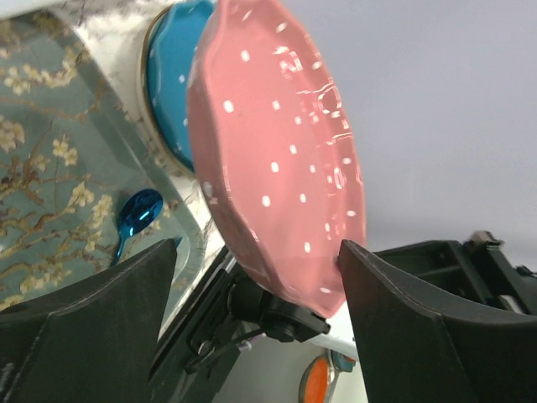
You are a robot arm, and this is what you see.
Which way, right or left, should the teal plate at x=75, y=159 be pushed, as seen from the camera, to bring it to the middle of the picture?
right
Measuring sideways from the teal plate at x=75, y=159, which edge of the frame, right or left, could a ruler reach in the shortest distance?
left
